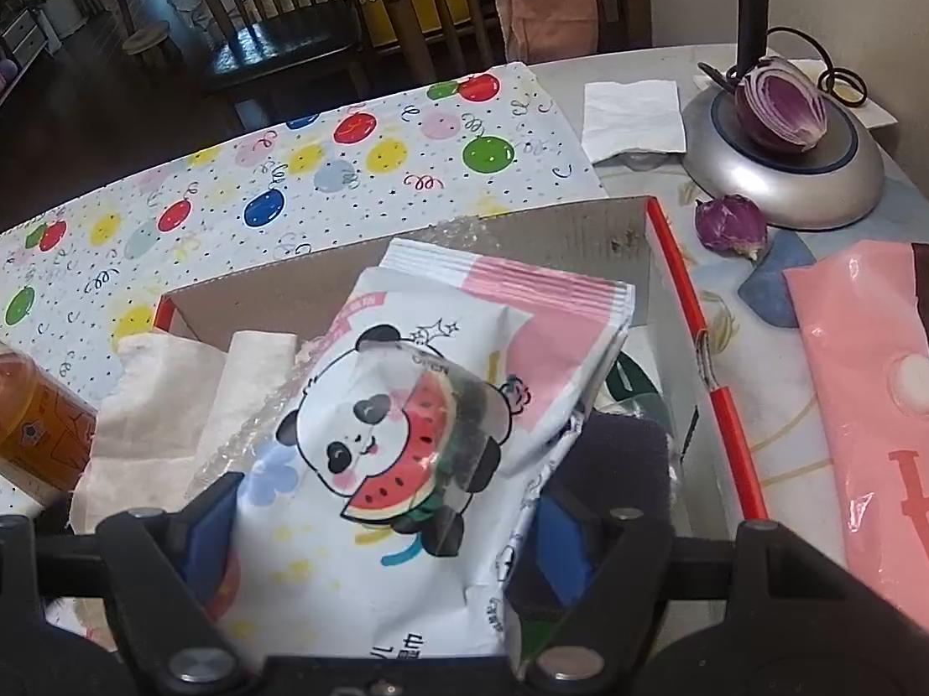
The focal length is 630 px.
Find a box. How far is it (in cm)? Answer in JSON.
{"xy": [609, 237], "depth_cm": 30.2}
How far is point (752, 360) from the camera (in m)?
0.32
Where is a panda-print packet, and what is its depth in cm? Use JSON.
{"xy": [390, 491], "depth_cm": 12.4}
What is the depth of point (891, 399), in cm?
26.2
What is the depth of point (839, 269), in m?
0.31
